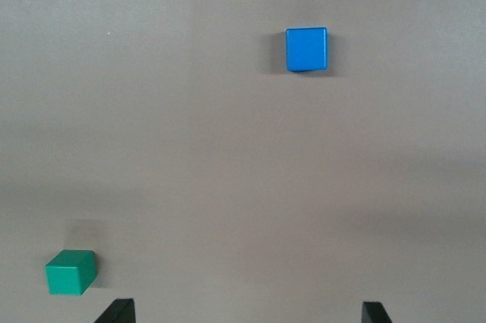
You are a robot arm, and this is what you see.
> Counting objects from the left edge of the photo, would the blue block at pixel (307, 44) be counted before the green cube at pixel (70, 271)?
no
> Which sits closer to the frame's left border: the blue block at pixel (307, 44) or the green cube at pixel (70, 271)?
the green cube
